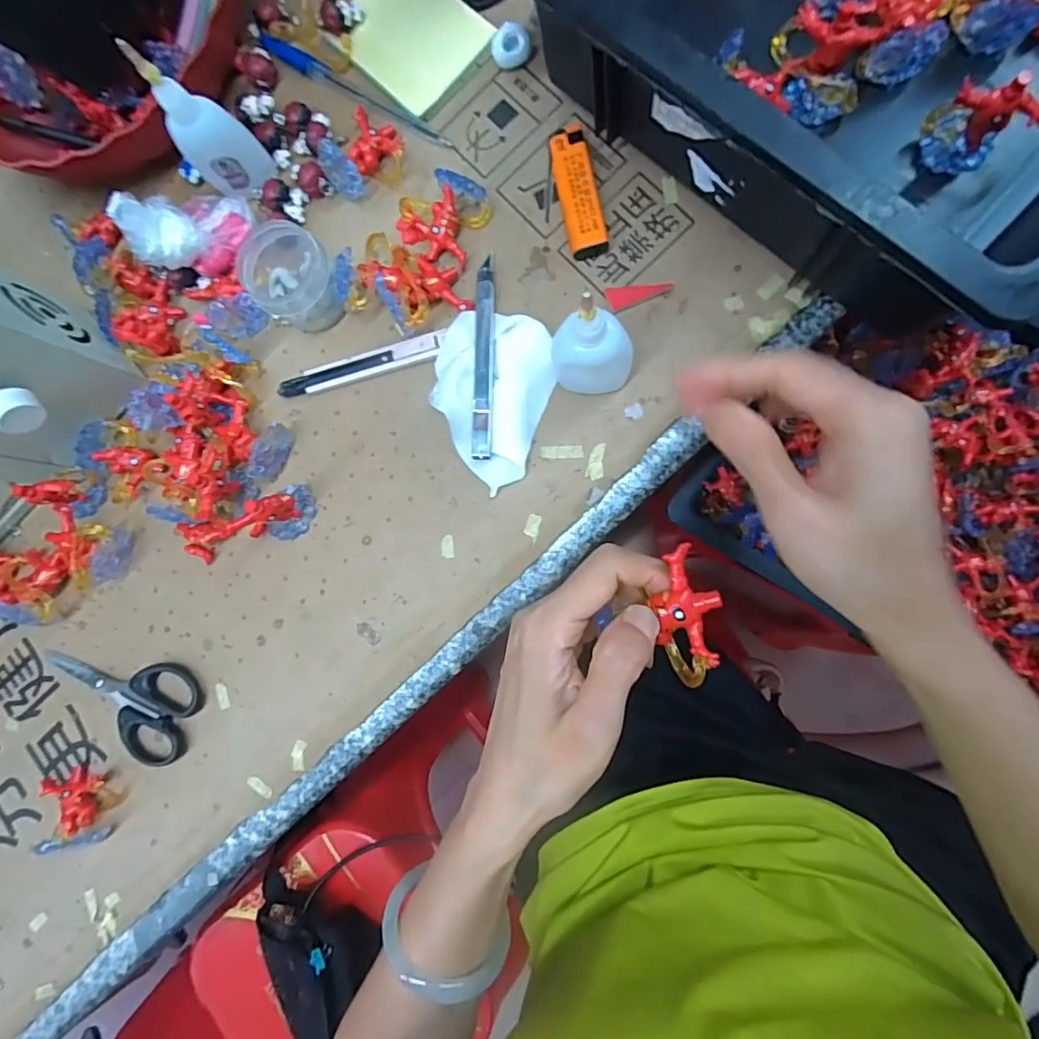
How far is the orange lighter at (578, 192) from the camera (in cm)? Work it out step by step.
Opposite edges: (561, 129), (592, 257)
Physical size across the line of sight ≈ 8.3 cm
Apparent size = √((592 − 561)² + (257 − 129)²) = 132 px
Focal length ≈ 530 px
Depth = focal length × physical size ÷ apparent size = 530 × 8.3 ÷ 132 = 33.3 cm
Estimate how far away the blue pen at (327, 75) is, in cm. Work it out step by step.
Opposite edges: (259, 34), (450, 149)
Physical size across the line of sight ≈ 15.4 cm
Apparent size = √((450 − 259)² + (149 − 34)²) = 223 px
Depth = focal length × physical size ÷ apparent size = 530 × 15.4 ÷ 223 = 36.6 cm
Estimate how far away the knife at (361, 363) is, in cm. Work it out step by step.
Opposite edges: (277, 391), (440, 342)
Physical size across the line of sight ≈ 11.2 cm
Apparent size = √((440 − 277)² + (391 − 342)²) = 170 px
Depth = focal length × physical size ÷ apparent size = 530 × 11.2 ÷ 170 = 34.9 cm
